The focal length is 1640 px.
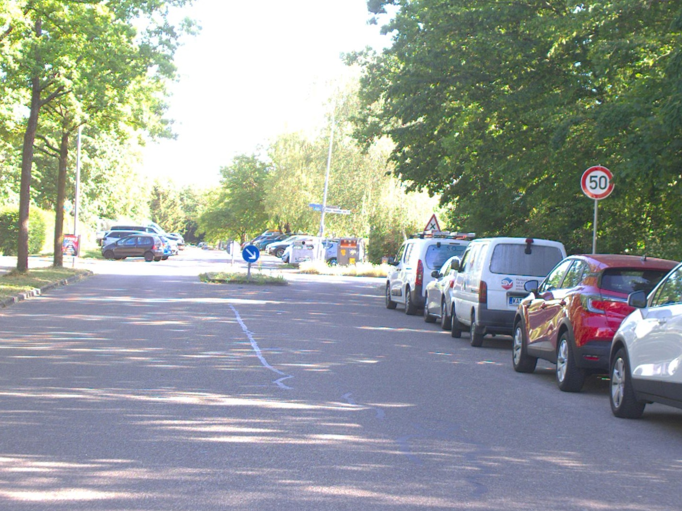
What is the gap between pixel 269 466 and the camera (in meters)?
11.0

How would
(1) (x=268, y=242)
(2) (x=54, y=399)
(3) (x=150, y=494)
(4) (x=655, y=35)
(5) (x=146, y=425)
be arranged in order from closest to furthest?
(3) (x=150, y=494) < (5) (x=146, y=425) < (2) (x=54, y=399) < (4) (x=655, y=35) < (1) (x=268, y=242)

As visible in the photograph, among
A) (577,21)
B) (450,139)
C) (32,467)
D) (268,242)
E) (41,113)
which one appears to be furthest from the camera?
(41,113)

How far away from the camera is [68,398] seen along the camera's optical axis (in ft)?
49.9

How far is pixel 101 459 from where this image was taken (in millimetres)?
11159

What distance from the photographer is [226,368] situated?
753 inches

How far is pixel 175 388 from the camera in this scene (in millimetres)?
16488

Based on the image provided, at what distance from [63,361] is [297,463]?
882 cm

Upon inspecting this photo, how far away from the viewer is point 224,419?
13766 millimetres

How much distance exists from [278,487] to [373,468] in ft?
3.99

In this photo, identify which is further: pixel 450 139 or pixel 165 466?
pixel 450 139

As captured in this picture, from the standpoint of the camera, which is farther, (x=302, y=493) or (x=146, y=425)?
(x=146, y=425)

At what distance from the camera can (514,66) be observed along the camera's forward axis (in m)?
35.7

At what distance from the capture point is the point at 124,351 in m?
21.4

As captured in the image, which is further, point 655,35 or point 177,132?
point 177,132

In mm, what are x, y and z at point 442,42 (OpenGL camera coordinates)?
(2419, 5074, -39438)

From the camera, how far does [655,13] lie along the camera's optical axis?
28358 millimetres

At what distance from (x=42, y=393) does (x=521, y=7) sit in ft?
62.0

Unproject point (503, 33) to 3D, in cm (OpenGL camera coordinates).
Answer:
(320, 434, -3245)

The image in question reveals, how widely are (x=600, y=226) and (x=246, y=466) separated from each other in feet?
78.4

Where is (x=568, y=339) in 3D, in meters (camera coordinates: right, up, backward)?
(2.63, -0.97, -19.06)

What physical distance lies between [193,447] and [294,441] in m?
0.90

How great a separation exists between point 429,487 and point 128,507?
208cm
